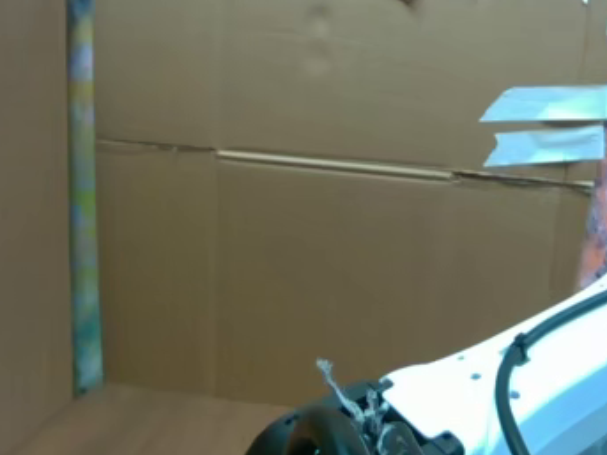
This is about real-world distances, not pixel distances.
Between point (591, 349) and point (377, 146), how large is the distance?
26.82 inches

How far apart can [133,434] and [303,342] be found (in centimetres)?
30.4

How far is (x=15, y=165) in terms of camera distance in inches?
33.62

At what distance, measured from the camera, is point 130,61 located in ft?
3.190

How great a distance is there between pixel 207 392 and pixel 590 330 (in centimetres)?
89.6

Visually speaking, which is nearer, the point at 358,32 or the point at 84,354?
the point at 358,32

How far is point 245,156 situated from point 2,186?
13.37 inches

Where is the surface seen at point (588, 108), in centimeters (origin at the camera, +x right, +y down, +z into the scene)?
(42.8, -17.9, 81.9)

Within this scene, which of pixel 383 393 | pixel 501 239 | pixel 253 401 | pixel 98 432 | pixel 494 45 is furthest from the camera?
pixel 253 401

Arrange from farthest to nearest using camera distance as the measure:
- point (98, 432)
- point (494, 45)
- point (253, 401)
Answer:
point (253, 401) → point (98, 432) → point (494, 45)

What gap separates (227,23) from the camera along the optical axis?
0.923 meters

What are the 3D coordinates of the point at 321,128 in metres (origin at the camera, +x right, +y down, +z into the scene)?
(0.031, -0.157, 0.920)

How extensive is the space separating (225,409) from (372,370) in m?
0.265

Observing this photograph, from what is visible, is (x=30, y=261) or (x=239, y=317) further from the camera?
(x=239, y=317)

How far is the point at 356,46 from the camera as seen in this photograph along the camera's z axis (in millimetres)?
883

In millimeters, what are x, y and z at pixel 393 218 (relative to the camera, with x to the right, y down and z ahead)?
(148, -14, 921)

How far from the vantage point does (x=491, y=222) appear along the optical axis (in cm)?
88.6

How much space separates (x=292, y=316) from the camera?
99.6cm

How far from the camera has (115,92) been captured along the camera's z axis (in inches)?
38.95

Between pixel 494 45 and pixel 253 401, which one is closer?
pixel 494 45

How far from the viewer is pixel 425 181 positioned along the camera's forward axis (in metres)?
0.898

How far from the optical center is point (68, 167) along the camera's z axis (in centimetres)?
97.9

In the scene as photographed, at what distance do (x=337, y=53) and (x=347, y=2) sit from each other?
0.250 ft
